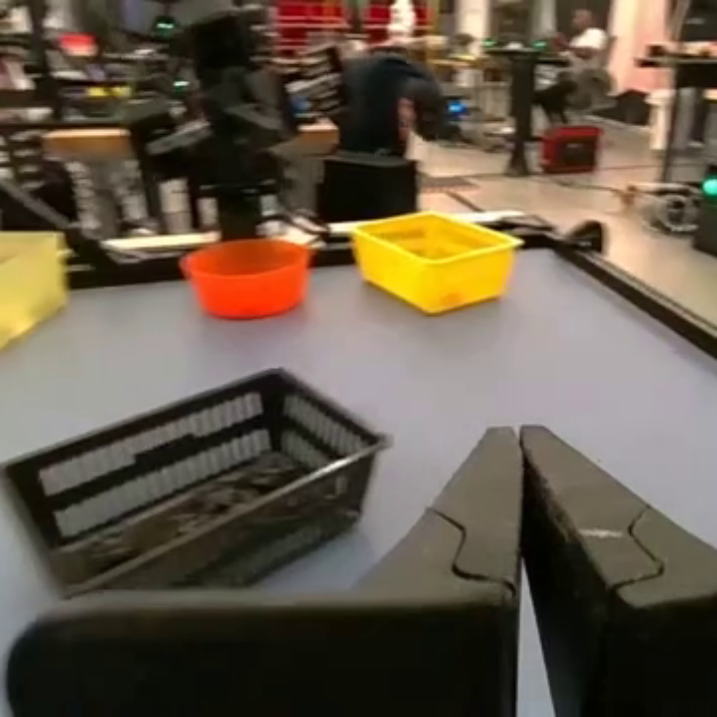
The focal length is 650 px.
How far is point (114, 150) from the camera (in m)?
1.847
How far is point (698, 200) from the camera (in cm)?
392.6
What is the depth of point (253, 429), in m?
0.389
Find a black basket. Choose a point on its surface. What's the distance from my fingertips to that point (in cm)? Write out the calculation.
Where the fingertips would meet: pixel (513, 469), depth ≈ 10.9 cm
Black basket: pixel (186, 498), depth ≈ 35.9 cm
Forward = object depth − fingertip depth = 35.9 − 10.9 = 25.0 cm
Right of the fingertips ≈ -15.7 cm
Down from the fingertips ≈ 5.9 cm
Distance = √(forward² + right² + down²) = √(25.0² + (-15.7)² + 5.9²) = 30.1 cm
